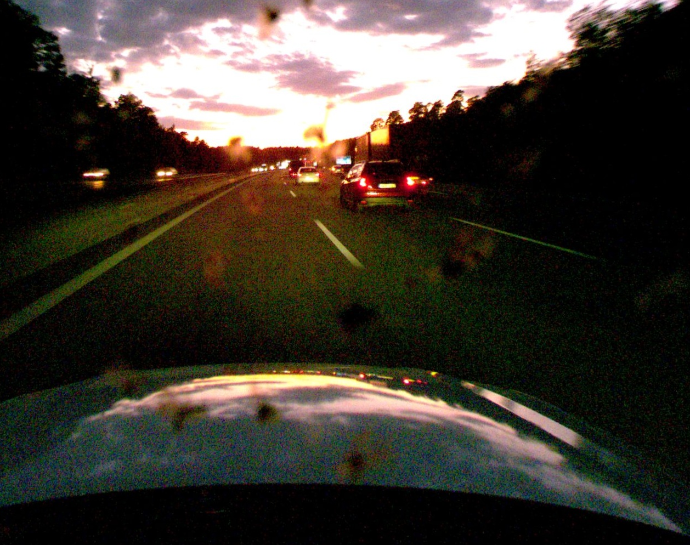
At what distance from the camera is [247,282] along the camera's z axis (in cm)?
704

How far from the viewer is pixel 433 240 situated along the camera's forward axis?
36.2ft

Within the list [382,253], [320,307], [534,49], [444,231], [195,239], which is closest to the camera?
[320,307]

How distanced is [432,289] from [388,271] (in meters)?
1.20

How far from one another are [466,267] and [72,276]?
5712 mm

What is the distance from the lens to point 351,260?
28.8ft

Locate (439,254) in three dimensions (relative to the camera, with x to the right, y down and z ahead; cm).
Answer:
(157, -31, 941)

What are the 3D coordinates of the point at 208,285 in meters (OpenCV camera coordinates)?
(-1.74, 0.20, 6.84)

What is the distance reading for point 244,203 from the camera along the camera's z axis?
2136 cm

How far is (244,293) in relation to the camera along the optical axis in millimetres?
6467

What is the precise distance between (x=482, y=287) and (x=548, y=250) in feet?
11.6

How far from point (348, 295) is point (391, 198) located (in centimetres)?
901

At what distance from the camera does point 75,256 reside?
8.76m

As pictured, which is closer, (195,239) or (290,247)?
(290,247)

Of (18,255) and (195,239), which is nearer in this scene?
(18,255)

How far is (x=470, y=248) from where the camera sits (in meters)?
9.95

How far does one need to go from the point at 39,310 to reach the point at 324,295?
321 centimetres

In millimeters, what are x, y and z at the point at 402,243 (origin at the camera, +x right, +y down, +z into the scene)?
(1095, -551, 10639)

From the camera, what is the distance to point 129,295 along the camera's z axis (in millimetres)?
6231

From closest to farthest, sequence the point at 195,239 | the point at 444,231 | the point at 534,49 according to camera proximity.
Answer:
the point at 195,239 → the point at 444,231 → the point at 534,49

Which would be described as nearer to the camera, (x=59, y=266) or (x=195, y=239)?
(x=59, y=266)

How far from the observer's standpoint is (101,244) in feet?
33.1

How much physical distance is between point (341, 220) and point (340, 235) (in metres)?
3.21
